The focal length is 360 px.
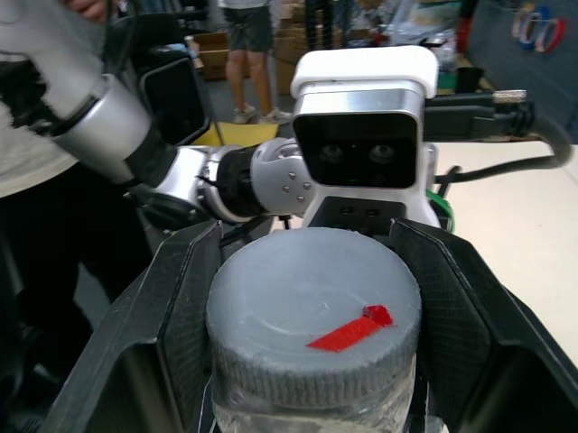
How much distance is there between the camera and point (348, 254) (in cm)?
8.6

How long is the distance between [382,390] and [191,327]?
3.8 centimetres

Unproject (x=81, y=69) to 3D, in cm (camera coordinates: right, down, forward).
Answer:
(-13.8, -9.9, 23.6)

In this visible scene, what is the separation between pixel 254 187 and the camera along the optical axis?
26.5 cm

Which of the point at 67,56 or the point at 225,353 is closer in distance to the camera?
the point at 225,353

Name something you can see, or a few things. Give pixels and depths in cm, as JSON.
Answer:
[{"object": "grey ribbed lid", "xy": [311, 301], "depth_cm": 7.4}]

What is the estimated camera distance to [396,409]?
0.227ft

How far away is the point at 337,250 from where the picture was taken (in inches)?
3.46

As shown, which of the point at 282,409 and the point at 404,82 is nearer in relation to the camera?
the point at 282,409

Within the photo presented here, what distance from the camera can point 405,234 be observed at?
0.296 ft

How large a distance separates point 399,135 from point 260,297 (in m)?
0.076

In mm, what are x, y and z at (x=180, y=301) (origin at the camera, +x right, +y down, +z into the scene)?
(-19, 15, 62)

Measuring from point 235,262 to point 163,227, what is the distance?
0.779 feet

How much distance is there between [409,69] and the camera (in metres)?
0.113

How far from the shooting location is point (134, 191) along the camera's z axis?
0.293 meters

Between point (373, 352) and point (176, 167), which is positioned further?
point (176, 167)

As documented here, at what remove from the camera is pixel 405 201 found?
0.151m

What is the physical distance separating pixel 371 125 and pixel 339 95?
0.050 ft
